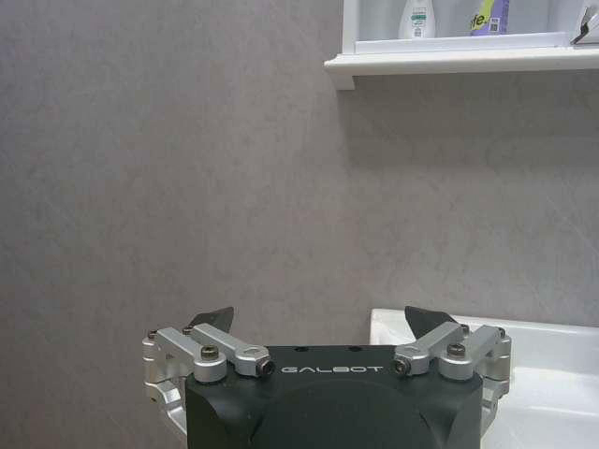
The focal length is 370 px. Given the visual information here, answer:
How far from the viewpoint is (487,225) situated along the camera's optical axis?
1.868 feet

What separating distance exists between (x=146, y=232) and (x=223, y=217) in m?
0.161

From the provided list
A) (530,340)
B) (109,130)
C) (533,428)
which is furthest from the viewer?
(109,130)

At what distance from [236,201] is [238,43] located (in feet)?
0.855

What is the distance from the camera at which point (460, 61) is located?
43.0cm

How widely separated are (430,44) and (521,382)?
1.637ft

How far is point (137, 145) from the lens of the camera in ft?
2.186

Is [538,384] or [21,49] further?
[21,49]

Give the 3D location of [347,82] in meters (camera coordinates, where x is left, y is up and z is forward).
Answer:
(-0.068, 0.216, 0.542)

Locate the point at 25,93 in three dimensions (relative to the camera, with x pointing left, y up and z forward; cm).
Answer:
(52.4, 25.8, 69.0)

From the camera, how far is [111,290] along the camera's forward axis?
0.740 metres

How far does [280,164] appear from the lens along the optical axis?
623mm

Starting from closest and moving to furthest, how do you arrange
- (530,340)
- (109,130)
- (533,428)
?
(533,428)
(530,340)
(109,130)

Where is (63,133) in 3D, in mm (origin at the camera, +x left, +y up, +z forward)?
(452, 182, 689)

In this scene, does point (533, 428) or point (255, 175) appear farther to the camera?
point (255, 175)

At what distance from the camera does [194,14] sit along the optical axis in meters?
0.601

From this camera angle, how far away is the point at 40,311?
780mm

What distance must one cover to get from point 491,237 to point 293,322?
36.5 centimetres

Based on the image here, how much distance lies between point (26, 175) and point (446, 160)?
786 millimetres

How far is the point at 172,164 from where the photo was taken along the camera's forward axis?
2.167 feet

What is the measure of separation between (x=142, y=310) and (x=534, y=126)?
29.80 inches

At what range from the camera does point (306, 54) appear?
57.9 cm
